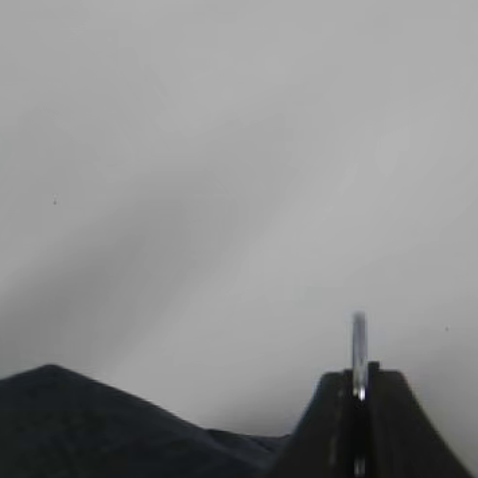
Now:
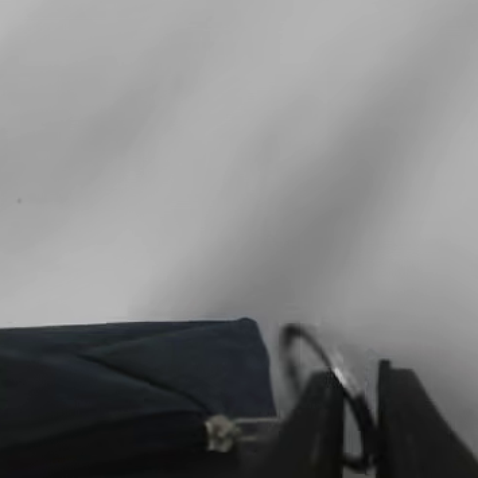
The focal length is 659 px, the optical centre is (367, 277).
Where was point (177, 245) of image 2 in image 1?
[227, 281]
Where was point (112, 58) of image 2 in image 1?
[171, 93]
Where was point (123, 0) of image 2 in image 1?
[185, 39]
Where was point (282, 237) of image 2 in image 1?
[329, 291]
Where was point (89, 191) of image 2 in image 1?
[141, 216]
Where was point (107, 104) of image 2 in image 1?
[164, 136]
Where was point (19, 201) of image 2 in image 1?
[67, 212]
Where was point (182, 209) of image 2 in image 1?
[234, 249]
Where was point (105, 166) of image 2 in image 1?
[159, 194]
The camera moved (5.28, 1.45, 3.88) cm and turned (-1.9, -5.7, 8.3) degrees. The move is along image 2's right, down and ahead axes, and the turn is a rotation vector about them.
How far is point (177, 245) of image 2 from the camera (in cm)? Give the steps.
In image 1: (227, 281)
Lens distortion: small
With the camera's turn undone = (227, 281) rotated by (1.9, 5.7, -8.3) degrees = (295, 274)
Disparity in x = 295 - 177 = 118 px
Pixels from centre = 295 - 367 = -72 px
Depth = (focal length × move right - pixels from centre × move ahead) / disparity = (659 × 5.28 - (-72) × 3.88) / 118 = (3479.52 - (-279.36)) / 118 = 3758.88 / 118 = 31.9 cm
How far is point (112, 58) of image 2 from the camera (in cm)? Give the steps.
In image 1: (171, 93)
Lens distortion: small
With the camera's turn undone = (171, 93) rotated by (1.9, 5.7, -8.3) degrees = (214, 100)
Disparity in x = 214 - 112 = 102 px
Pixels from centre = 214 - 367 = -153 px
Depth = (focal length × move right - pixels from centre × move ahead) / disparity = (659 × 5.28 - (-153) × 3.88) / 102 = (3479.52 - (-593.64)) / 102 = 4073.16 / 102 = 39.9 cm
